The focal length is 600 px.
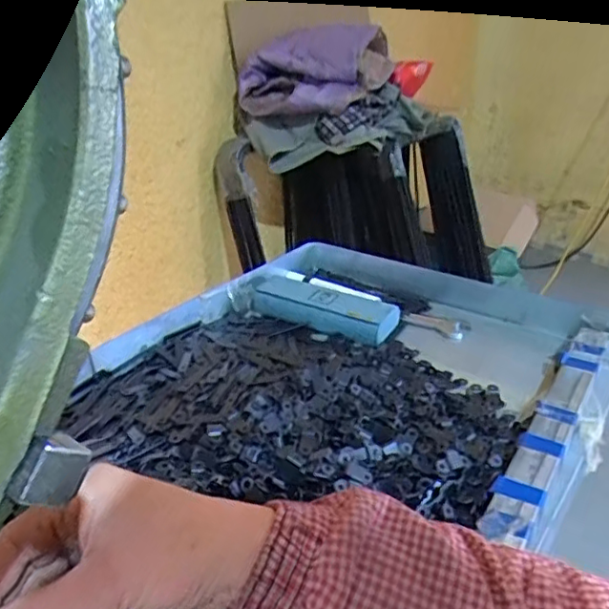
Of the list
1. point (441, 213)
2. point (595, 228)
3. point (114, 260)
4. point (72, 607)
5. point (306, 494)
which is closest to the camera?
point (72, 607)

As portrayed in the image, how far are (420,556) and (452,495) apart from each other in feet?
0.47

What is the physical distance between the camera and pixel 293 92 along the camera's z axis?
1.44 metres

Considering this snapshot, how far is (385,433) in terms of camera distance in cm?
47.4

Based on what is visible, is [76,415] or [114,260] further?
[114,260]

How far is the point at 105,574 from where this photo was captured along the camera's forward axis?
10.23 inches

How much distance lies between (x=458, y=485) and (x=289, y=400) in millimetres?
157

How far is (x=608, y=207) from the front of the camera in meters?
2.52

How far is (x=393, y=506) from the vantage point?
305mm

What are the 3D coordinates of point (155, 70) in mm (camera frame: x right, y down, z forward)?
(-349, -547, 1409)

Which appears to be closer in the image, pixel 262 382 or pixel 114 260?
pixel 262 382

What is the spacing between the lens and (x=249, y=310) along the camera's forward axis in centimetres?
69.9

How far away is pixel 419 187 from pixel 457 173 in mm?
235

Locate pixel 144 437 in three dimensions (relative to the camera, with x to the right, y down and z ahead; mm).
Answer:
(-129, 107, 485)

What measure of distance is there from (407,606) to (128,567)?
125mm

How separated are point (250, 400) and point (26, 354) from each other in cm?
34.5

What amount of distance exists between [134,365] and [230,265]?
1.08 meters

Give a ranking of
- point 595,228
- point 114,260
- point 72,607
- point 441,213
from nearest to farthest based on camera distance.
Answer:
point 72,607, point 114,260, point 441,213, point 595,228

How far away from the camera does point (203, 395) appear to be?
529mm

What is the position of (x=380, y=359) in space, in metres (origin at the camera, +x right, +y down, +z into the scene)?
(0.075, 0.054, 0.596)

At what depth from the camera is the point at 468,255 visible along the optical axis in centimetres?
179.9

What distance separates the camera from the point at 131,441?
48.5 cm

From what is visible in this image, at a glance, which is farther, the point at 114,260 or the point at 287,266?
the point at 114,260
